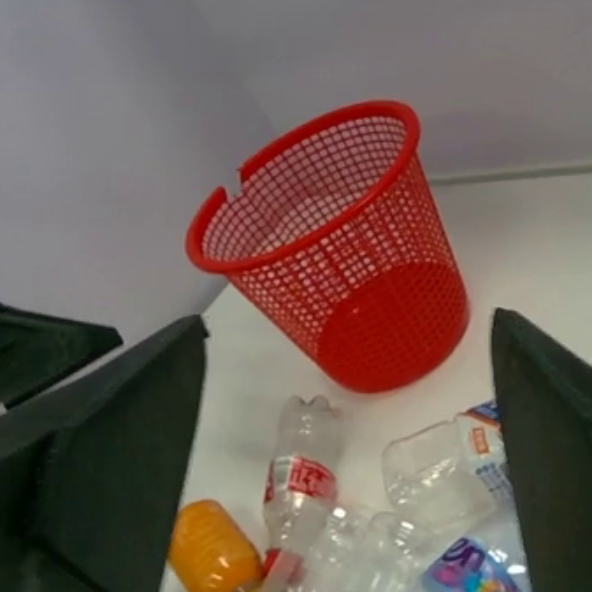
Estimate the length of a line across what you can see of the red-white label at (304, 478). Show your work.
Physical size ~ 5.7 cm
Edge pixels: (268, 480), (335, 477)
Size in the image = sqrt((335 - 268)**2 + (480 - 477)**2) = 67 px
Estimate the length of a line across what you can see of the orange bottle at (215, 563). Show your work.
Physical size ~ 6.2 cm
Edge pixels: (185, 587), (248, 539)
Size in the image = sqrt((248 - 185)**2 + (587 - 539)**2) = 79 px
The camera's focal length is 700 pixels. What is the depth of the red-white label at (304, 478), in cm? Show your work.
Depth = focal length * physical size / size in the image = 700 * 5.7 / 67 = 59.6 cm
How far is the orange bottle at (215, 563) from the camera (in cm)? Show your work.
Depth = focal length * physical size / size in the image = 700 * 6.2 / 79 = 54.9 cm
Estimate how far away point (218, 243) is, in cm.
66.2
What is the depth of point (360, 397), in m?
0.70
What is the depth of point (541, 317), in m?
0.67
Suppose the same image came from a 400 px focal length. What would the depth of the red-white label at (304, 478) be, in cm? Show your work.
Depth = focal length * physical size / size in the image = 400 * 5.7 / 67 = 34.0 cm
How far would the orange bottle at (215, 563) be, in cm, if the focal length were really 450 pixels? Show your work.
Depth = focal length * physical size / size in the image = 450 * 6.2 / 79 = 35.3 cm
